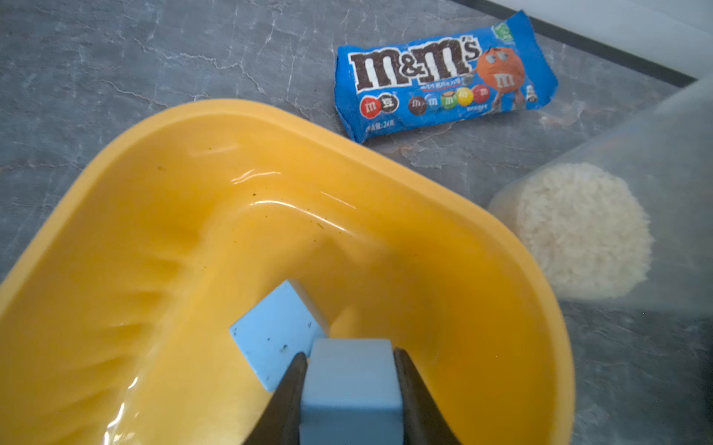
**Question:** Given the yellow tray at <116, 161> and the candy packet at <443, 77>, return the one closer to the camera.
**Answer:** the yellow tray

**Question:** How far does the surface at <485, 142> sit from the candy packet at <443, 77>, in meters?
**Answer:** 0.046 meters

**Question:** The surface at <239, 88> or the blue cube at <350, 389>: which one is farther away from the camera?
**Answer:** the surface at <239, 88>

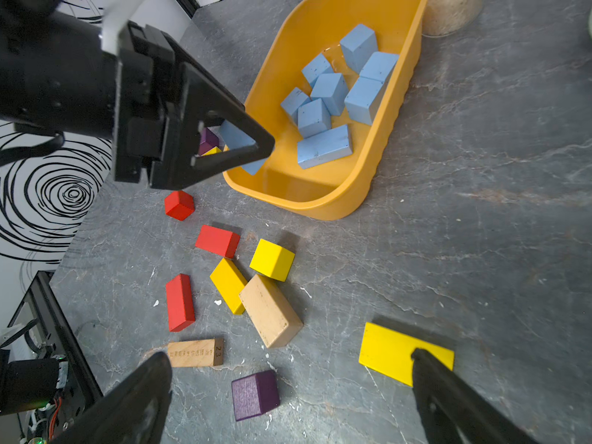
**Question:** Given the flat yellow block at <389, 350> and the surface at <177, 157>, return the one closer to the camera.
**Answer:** the surface at <177, 157>

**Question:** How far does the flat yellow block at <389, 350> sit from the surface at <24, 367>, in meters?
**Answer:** 0.495 meters

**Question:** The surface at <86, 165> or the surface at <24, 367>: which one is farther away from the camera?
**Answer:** the surface at <86, 165>

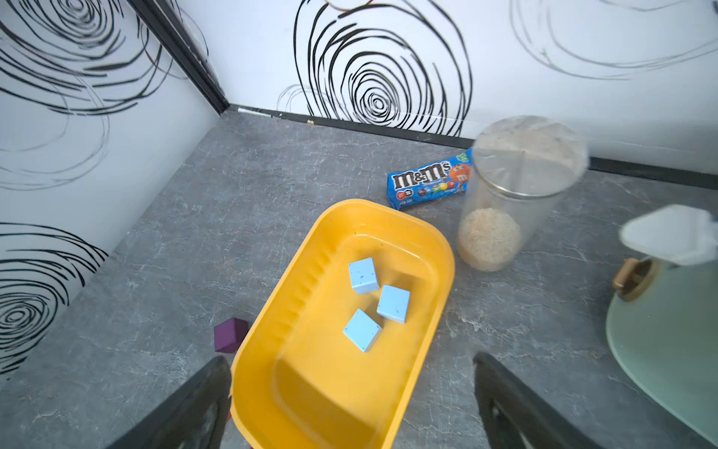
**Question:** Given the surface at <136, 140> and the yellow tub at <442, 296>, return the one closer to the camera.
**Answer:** the yellow tub at <442, 296>

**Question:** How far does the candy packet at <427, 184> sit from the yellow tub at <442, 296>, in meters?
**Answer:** 0.167 meters

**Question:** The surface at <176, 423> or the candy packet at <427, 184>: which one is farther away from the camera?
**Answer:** the candy packet at <427, 184>

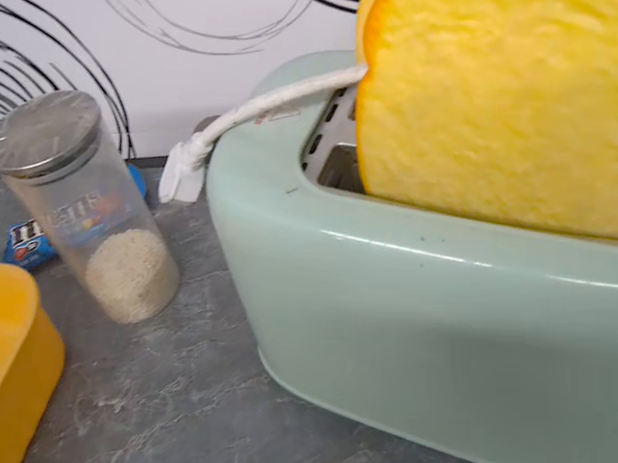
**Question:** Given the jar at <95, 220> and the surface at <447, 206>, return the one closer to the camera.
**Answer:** the surface at <447, 206>

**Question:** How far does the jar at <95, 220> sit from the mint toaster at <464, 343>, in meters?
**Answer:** 0.230 meters

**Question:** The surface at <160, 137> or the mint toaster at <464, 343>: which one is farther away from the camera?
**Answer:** the surface at <160, 137>

